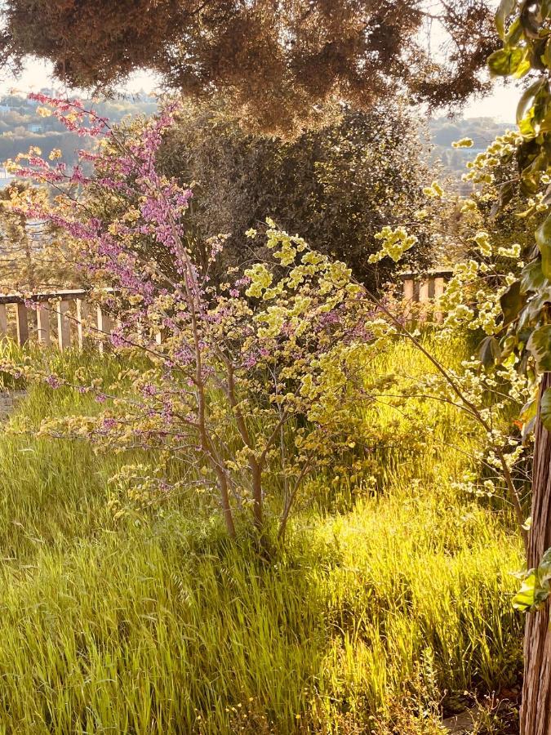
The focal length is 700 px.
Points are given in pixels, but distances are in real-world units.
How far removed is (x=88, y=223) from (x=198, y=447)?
110 cm

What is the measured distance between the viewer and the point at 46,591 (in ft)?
9.39

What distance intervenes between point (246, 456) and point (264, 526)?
0.33 m

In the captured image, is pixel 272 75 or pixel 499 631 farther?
pixel 272 75

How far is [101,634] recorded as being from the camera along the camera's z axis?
2570mm

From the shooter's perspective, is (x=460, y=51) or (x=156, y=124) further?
(x=460, y=51)

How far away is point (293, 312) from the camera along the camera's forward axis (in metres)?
2.27

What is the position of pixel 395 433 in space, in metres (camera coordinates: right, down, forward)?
(0.56, 0.31, 3.25)

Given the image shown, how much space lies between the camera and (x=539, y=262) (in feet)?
3.42

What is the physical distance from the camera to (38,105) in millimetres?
3012

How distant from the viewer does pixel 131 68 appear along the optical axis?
3320 mm

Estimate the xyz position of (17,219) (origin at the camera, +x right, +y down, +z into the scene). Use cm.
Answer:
(-398, -229, 1077)

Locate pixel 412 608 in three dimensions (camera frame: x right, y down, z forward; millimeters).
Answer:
(493, 867, 2506)

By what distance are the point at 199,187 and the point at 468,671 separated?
4659mm

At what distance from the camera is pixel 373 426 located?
3.36m

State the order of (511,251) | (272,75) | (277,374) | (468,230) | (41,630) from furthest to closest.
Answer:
1. (468,230)
2. (277,374)
3. (272,75)
4. (41,630)
5. (511,251)

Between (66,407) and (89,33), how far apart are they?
313cm

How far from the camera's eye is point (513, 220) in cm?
645

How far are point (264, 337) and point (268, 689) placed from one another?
50.5 inches

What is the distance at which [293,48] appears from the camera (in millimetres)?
3512

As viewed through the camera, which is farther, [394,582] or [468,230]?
[468,230]

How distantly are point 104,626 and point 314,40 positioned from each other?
9.34 feet

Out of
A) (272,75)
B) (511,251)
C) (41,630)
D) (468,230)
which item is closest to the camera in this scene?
(511,251)
